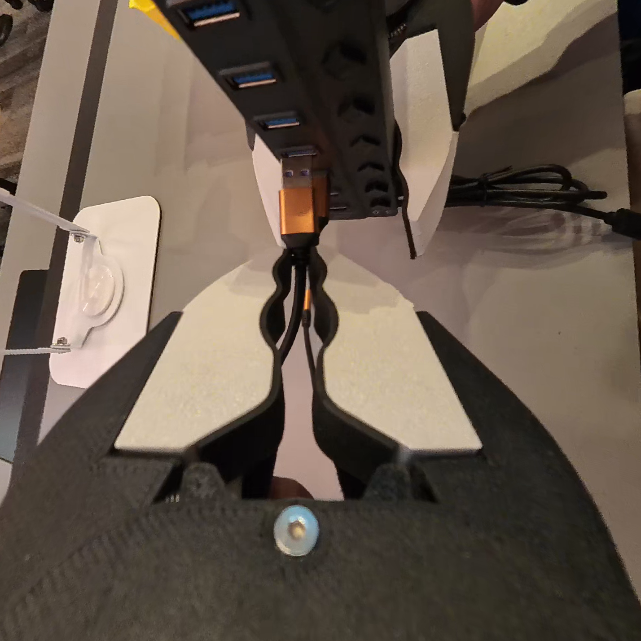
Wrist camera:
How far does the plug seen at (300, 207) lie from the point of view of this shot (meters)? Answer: Depth: 0.128 m.
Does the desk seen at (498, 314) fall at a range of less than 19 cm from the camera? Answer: no
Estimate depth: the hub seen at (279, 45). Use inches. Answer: Estimated at 3.1 in.
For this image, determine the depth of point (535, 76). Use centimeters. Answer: I'd say 24.8 cm.
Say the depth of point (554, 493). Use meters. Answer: Around 0.063 m.
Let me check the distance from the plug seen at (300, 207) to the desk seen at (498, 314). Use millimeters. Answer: Approximately 182 mm.
